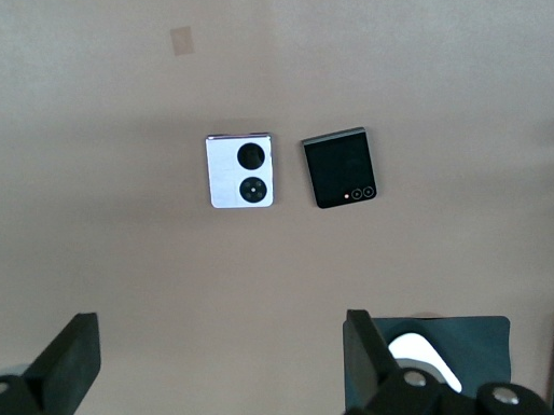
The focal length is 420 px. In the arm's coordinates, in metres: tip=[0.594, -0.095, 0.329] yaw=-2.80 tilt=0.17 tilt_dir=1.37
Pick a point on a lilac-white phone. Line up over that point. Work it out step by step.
Lilac-white phone: at (240, 170)
Spot straight below the gripper: (267, 148)
Error right in the image: about -0.031 m
Error up in the image: about -0.026 m
Image right, in the arm's axes = (cos(yaw), sin(yaw)) = (cos(-2.80), sin(-2.80)) = (-0.942, -0.335)
Image up, in the arm's axes = (-sin(yaw), cos(yaw)) = (0.335, -0.942)
Move = error right * image right + error up * image up = -0.031 * (-0.942, -0.335) + (-0.026) * (0.335, -0.942) = (0.020, 0.035) m
Goal = tip + move = (0.594, -0.095) + (0.020, 0.035) = (0.614, -0.060) m
Length of the move = sqrt(0.020^2 + 0.035^2) = 0.040 m
Lined up before moving (within 0.02 m)? 0.040 >= 0.02, so no
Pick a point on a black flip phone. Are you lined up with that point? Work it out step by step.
Black flip phone: at (340, 168)
Spot straight below the gripper: (267, 148)
Error right in the image: about 0.083 m
Error up in the image: about -0.024 m
Image right, in the arm's axes = (cos(yaw), sin(yaw)) = (cos(-2.80), sin(-2.80)) = (-0.942, -0.335)
Image up, in the arm's axes = (-sin(yaw), cos(yaw)) = (0.335, -0.942)
Move = error right * image right + error up * image up = 0.083 * (-0.942, -0.335) + (-0.024) * (0.335, -0.942) = (-0.086, -0.005) m
Goal = tip + move = (0.594, -0.095) + (-0.086, -0.005) = (0.508, -0.100) m
Length of the move = sqrt((-0.086)^2 + (-0.005)^2) = 0.086 m
Lined up (within 0.02 m)? 0.086 >= 0.02, so no
